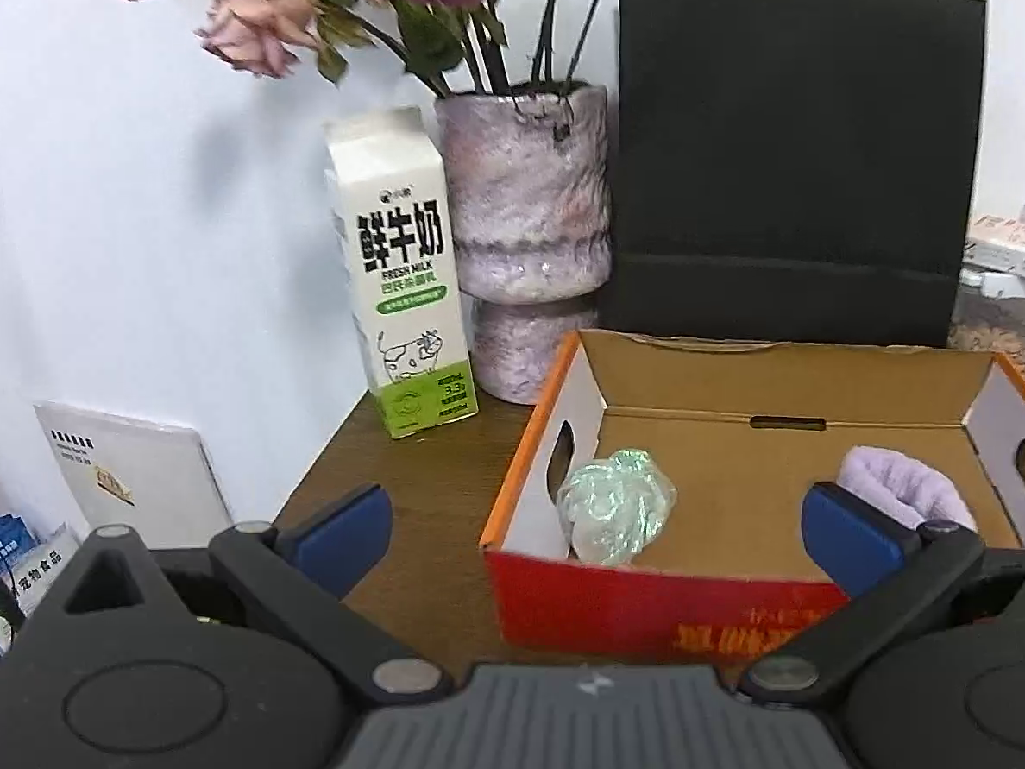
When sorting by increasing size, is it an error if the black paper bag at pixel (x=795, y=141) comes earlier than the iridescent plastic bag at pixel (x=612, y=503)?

Yes

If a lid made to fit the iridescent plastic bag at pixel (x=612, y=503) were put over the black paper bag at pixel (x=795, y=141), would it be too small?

Yes

